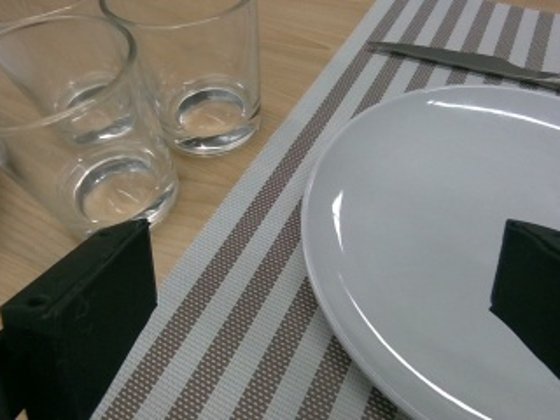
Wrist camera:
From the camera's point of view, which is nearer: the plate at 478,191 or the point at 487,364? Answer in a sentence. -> Between the plate at 478,191 and the point at 487,364, the one more in the foreground is the point at 487,364.
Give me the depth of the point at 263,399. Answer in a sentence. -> From the viewpoint of this photo, the point at 263,399 is 0.150 m away.
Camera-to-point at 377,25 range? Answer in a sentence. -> Relative to the camera, the point at 377,25 sits at a depth of 0.304 m.
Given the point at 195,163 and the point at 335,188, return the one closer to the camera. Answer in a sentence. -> Of the point at 195,163 and the point at 335,188, the shallower in depth is the point at 335,188.
